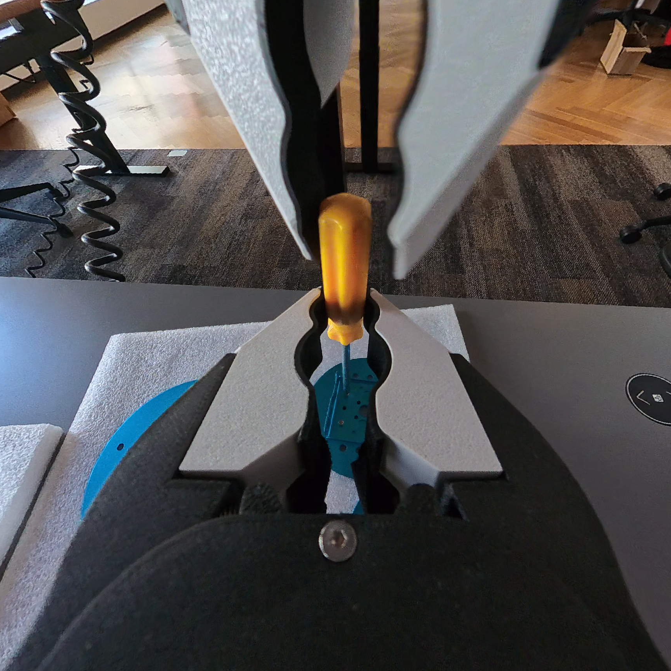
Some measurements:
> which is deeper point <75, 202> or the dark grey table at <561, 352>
point <75, 202>
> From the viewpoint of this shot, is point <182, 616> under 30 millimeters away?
No.
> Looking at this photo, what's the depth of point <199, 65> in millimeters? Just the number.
2836
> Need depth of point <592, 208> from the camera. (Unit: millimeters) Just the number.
1314
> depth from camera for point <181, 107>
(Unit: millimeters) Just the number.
2312
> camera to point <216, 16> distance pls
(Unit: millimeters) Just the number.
61
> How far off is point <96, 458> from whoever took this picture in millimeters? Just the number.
213
